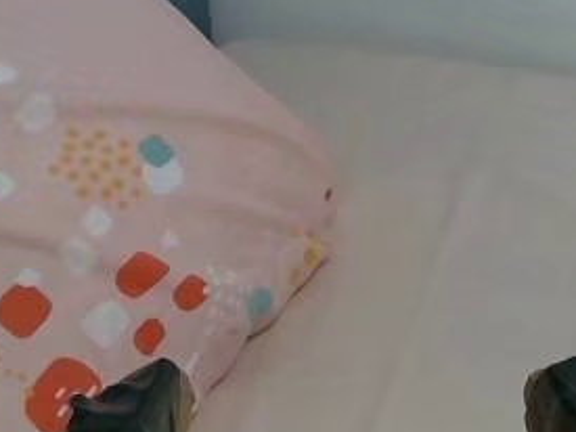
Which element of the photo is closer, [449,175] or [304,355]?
[304,355]

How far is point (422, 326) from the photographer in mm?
595

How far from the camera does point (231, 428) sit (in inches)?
20.93

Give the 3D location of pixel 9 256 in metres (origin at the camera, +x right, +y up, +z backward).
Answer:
(-0.147, -0.022, -0.446)

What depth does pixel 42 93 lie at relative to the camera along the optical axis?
50.4cm

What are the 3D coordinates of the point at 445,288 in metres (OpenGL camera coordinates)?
(0.115, -0.054, -0.625)

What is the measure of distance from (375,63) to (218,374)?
0.47 metres

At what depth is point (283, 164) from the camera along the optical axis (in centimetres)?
63.0

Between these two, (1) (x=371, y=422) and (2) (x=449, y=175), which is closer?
(1) (x=371, y=422)

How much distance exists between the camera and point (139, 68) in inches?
22.22

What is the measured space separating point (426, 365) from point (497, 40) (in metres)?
0.45

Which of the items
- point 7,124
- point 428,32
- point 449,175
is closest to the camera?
point 7,124

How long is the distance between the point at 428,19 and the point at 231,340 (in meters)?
0.50

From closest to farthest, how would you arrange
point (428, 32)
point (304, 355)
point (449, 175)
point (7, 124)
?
point (7, 124), point (304, 355), point (449, 175), point (428, 32)

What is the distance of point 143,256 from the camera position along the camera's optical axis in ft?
1.64

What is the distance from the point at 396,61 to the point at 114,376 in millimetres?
553

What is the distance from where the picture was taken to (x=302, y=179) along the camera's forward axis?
2.138 feet

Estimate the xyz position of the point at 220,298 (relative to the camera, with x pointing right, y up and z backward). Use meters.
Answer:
(-0.042, -0.052, -0.531)

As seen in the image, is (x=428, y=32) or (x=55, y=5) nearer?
(x=55, y=5)

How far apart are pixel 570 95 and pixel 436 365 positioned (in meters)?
0.39

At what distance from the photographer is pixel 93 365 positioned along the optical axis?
455mm

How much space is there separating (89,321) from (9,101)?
13.6cm

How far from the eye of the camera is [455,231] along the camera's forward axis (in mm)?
683
